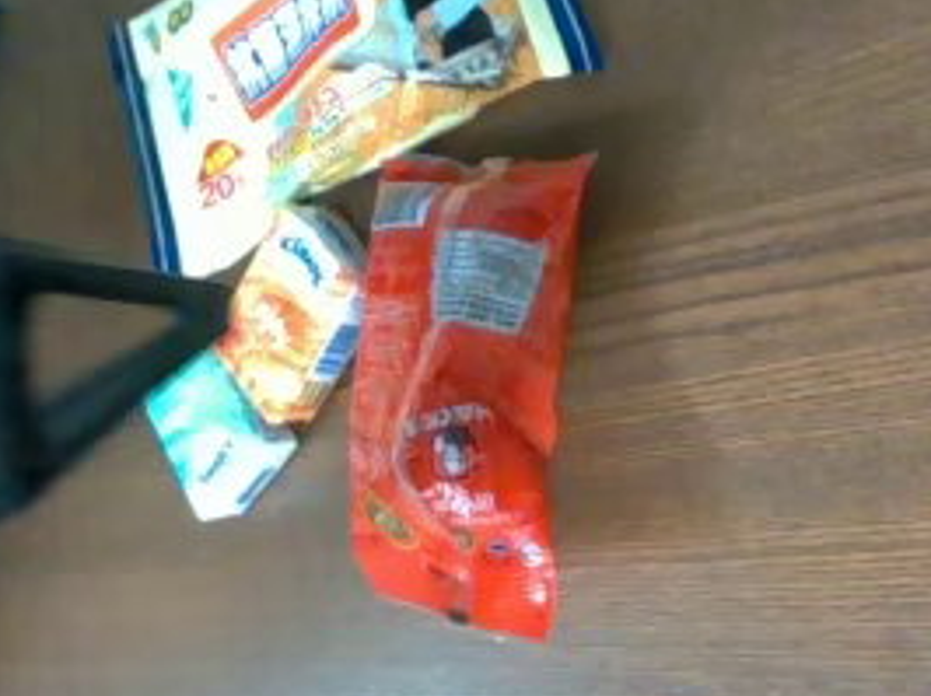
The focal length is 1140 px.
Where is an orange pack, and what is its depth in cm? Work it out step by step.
Location: (474, 246)
Edges: (443, 612), (482, 170)
Size in pixels = sqrt((482 - 443)^2 + (612 - 170)^2) = 444 px
Real size ≈ 14.8 cm
Distance from the camera = focal length * real size / size in pixels = 1140 * 14.8 / 444 = 38.0 cm
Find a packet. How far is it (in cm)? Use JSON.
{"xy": [386, 15], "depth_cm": 42.1}
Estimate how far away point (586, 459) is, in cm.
38.5
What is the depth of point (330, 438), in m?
0.47
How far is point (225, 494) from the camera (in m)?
0.47
